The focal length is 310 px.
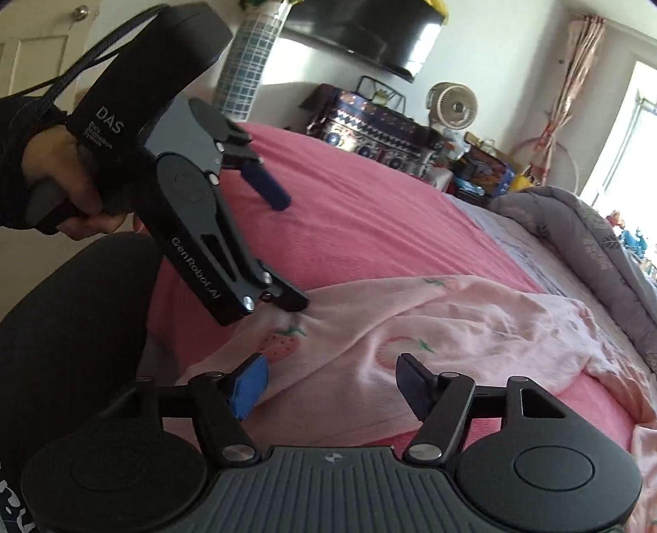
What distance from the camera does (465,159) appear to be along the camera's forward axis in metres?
1.842

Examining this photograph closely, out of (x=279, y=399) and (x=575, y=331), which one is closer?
(x=279, y=399)

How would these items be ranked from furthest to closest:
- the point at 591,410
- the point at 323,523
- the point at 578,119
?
the point at 578,119 > the point at 591,410 > the point at 323,523

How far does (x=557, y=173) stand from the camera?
2.053 meters

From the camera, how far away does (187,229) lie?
0.133m

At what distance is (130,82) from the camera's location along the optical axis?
0.092m

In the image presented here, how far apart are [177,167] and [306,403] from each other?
137 millimetres

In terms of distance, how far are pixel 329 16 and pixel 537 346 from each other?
1583mm

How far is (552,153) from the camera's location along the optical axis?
205.9 centimetres

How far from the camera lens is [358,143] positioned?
152.9 cm

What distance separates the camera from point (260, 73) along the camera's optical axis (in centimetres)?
112.5

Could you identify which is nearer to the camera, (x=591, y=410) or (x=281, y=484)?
(x=281, y=484)

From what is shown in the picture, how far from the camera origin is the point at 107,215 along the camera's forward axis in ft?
0.521

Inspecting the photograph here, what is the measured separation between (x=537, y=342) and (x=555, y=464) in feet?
1.027

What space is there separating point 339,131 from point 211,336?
4.713 feet

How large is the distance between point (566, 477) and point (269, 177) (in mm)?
264

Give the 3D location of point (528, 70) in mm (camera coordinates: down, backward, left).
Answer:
(-1729, -1926, -1708)

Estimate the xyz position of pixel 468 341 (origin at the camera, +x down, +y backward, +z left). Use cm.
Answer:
(5.7, -22.1, -10.8)

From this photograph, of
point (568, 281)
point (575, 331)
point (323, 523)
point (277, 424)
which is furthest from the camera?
point (568, 281)

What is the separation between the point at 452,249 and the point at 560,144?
2.599 meters

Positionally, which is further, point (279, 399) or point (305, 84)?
point (305, 84)

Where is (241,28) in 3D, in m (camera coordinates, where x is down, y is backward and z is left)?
(-0.986, -0.986, 0.360)

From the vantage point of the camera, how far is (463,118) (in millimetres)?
1451
